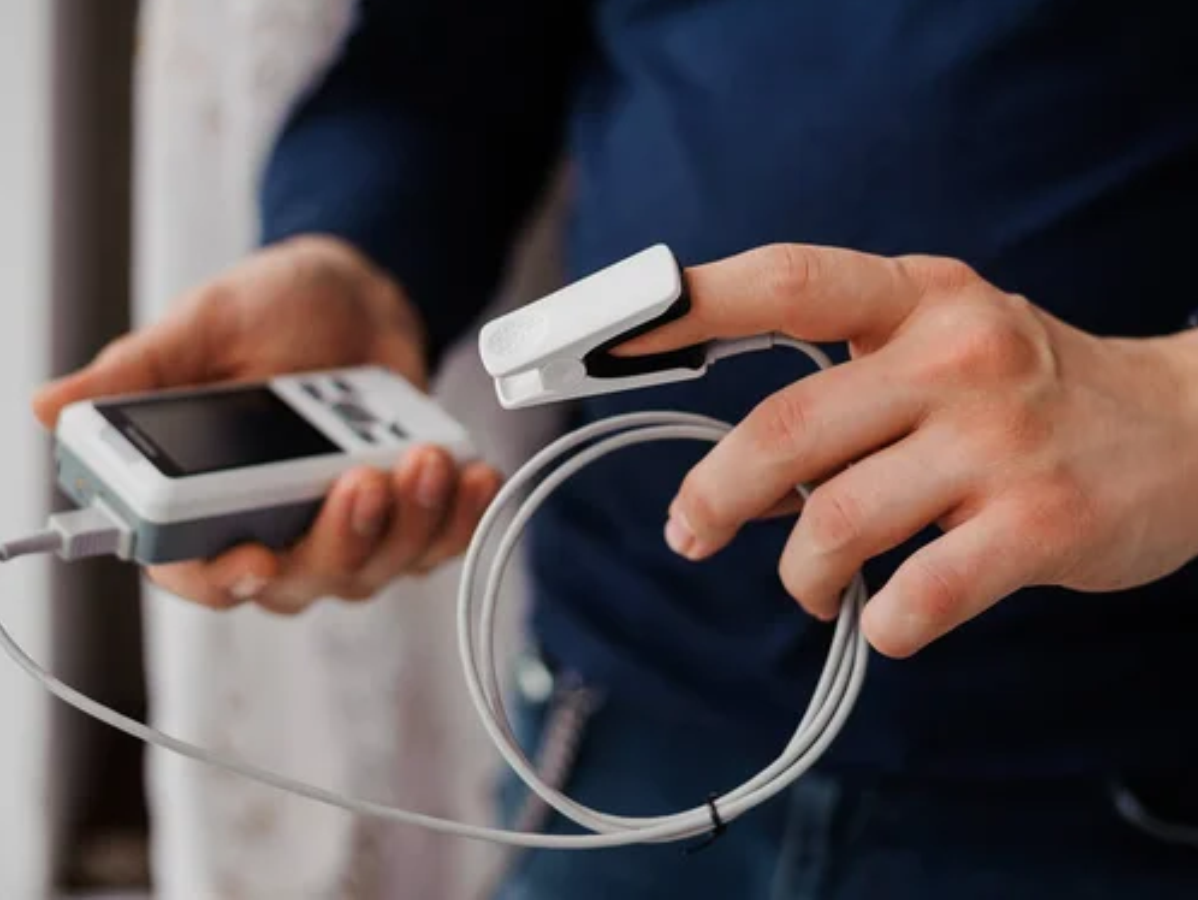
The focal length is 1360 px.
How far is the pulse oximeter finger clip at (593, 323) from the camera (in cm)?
36.2
